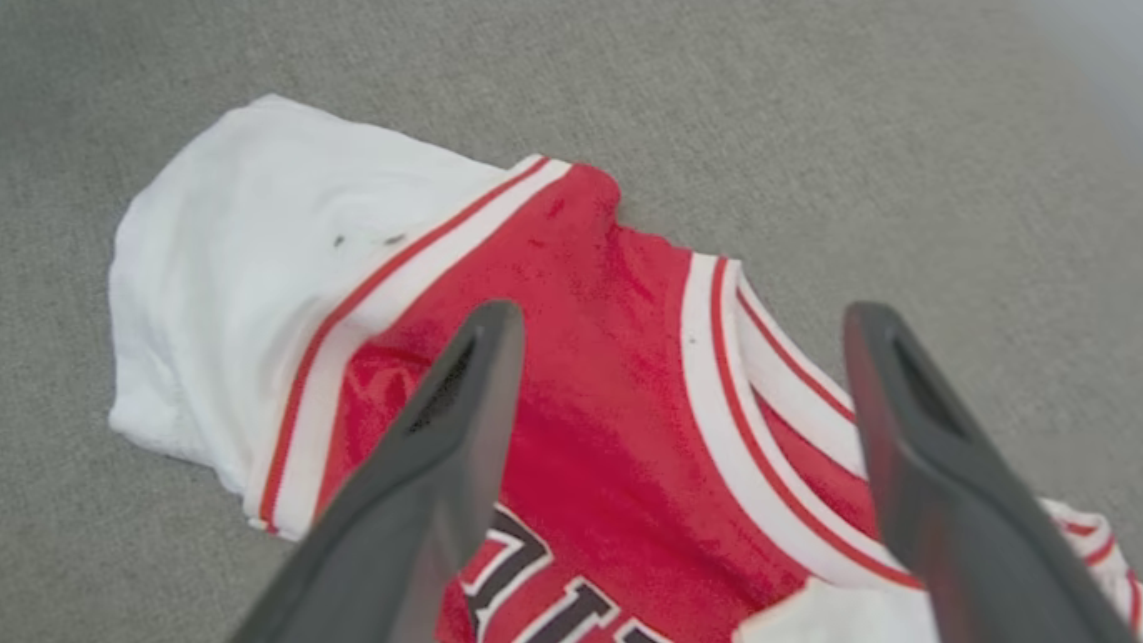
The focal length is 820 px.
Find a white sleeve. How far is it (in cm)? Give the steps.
Pixel: (290, 197)
Edge pixels: (132, 438), (363, 125)
Apparent size = √((363 - 132)² + (438 - 125)²) = 389 px
Physical size ≈ 11.9 cm
Depth = focal length · physical size / apparent size = 820 · 11.9 / 389 = 25.1 cm
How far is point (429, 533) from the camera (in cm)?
7.8
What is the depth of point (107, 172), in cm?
26.7
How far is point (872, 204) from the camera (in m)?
0.31
